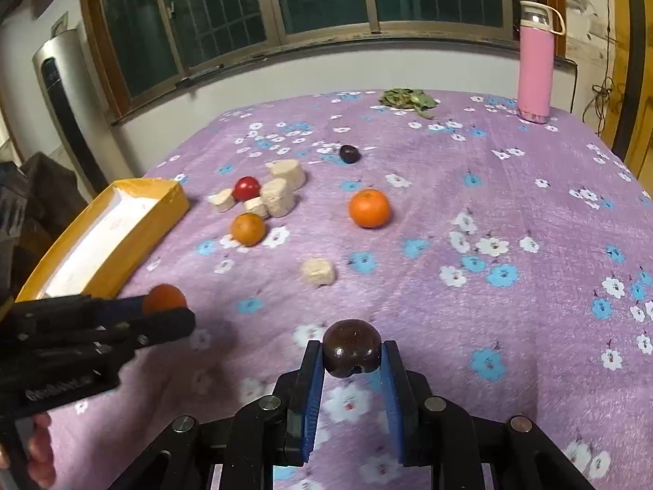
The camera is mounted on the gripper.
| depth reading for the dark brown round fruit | 0.111 m |
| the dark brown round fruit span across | 0.024 m |
